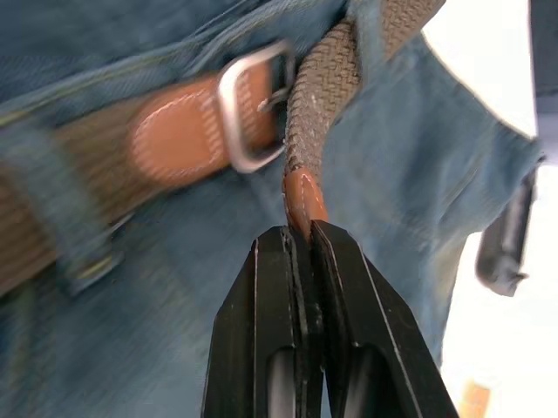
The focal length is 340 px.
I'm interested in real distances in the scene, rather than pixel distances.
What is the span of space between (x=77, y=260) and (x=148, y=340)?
1.58 inches

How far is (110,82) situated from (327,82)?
0.276ft

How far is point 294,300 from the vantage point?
0.07 metres

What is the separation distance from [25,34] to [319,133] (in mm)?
98

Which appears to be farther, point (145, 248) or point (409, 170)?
point (409, 170)

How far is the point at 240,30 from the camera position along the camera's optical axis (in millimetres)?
131

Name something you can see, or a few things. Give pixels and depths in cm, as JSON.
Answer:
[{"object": "silver buckle", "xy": [254, 104], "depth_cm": 13.7}]

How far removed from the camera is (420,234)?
244 mm

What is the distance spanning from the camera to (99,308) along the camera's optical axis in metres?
0.11

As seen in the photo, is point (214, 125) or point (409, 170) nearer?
point (214, 125)

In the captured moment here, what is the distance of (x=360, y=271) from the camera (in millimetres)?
69

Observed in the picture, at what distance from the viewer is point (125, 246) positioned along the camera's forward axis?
0.376 feet

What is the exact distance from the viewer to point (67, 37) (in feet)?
0.33

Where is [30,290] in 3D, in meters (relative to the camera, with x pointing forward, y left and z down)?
(0.098, 0.073, 0.024)

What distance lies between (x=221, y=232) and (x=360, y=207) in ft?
0.35

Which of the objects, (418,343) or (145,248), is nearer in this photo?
(418,343)

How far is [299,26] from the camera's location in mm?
145

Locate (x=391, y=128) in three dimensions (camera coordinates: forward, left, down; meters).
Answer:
(0.238, -0.079, -0.055)
